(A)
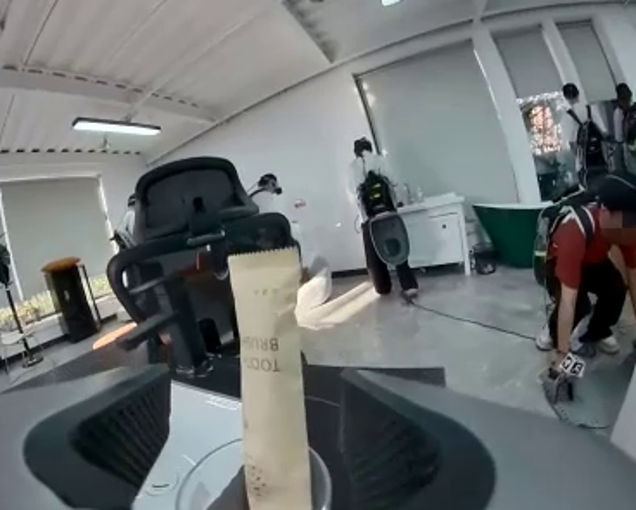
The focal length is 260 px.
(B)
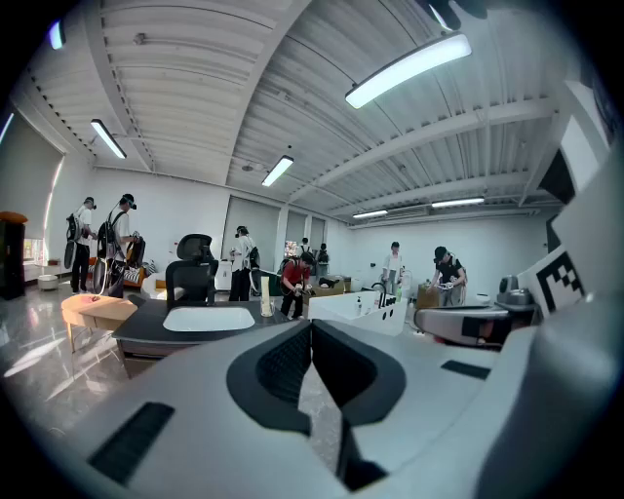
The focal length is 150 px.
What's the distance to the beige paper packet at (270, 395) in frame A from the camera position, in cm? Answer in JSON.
{"result_cm": 12}
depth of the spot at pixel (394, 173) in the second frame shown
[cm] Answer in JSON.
{"result_cm": 259}
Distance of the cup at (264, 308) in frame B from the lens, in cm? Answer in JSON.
{"result_cm": 78}
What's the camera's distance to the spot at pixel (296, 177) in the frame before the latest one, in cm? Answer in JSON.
{"result_cm": 354}
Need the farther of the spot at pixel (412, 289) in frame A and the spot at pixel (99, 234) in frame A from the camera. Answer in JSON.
{"result": "spot at pixel (99, 234) in frame A"}
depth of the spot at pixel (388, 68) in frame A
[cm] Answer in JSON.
{"result_cm": 295}
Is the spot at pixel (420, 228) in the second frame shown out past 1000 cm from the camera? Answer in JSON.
{"result": false}
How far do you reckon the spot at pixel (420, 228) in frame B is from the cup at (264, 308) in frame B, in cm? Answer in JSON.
{"result_cm": 477}
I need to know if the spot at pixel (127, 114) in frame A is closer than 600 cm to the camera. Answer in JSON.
{"result": true}
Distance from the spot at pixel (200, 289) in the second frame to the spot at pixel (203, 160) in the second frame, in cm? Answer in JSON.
{"result_cm": 304}
